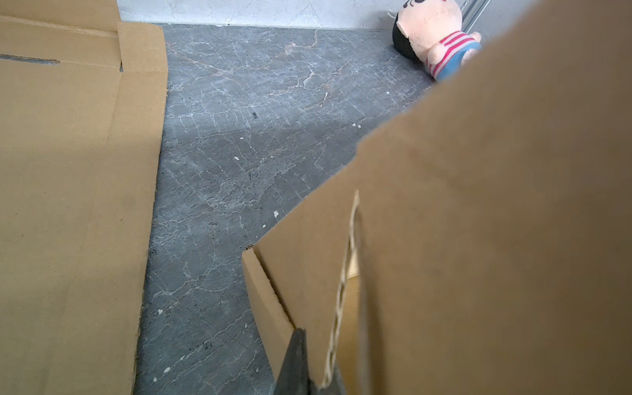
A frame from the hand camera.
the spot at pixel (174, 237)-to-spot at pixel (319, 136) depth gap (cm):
10.8
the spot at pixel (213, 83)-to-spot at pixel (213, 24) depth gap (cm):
5.8
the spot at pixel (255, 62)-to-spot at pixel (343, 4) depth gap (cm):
13.0
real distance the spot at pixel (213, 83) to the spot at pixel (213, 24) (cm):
11.9
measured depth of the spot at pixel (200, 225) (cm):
21.4
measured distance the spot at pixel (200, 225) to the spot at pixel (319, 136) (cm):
16.5
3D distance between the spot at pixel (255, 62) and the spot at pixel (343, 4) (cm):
24.4
